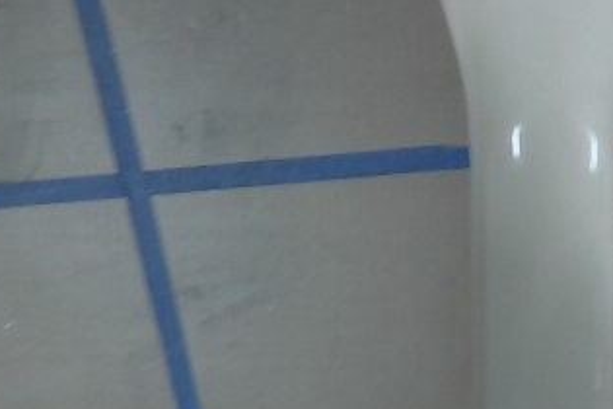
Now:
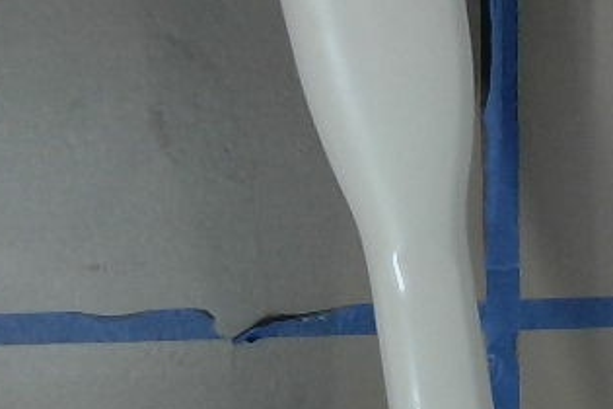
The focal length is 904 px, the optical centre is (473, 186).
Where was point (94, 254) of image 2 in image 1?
[458, 95]
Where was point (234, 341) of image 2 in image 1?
hidden
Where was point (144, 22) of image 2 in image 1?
out of view
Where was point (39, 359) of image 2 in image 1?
[413, 183]
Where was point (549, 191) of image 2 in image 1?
out of view
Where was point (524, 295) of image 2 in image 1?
out of view
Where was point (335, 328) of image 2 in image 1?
out of view
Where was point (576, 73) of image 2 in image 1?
out of view
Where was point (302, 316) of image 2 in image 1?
out of view
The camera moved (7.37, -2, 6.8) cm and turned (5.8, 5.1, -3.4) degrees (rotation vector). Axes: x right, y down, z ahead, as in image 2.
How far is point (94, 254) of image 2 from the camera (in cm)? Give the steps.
Same point in image 1: (458, 95)
Lens distortion: small
With the camera's turn undone = (458, 95) rotated by (-5.8, -5.1, 3.4) degrees = (380, 183)
Disparity in x = 380 - 94 = 286 px
Pixels from centre = 380 - 473 = -93 px
Depth = (focal length * move right - pixels from centre * move ahead) / disparity = (904 * 7.37 - (-93) * 6.8) / 286 = (6662.48 - (-632.4)) / 286 = 7294.88 / 286 = 25.5 cm
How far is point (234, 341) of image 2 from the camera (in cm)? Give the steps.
Same point in image 1: hidden, so can't triangulate
Estimated depth ~ 26.2 cm
